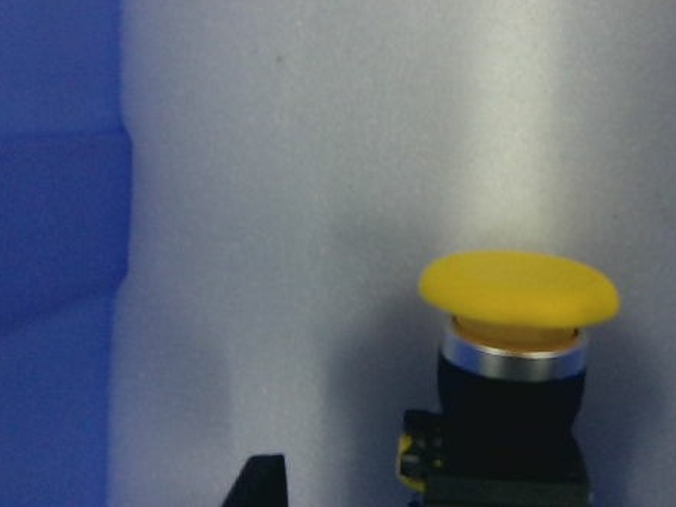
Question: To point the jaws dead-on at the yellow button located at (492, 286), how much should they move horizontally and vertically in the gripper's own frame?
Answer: 0.2 centimeters to the left and 4.5 centimeters up

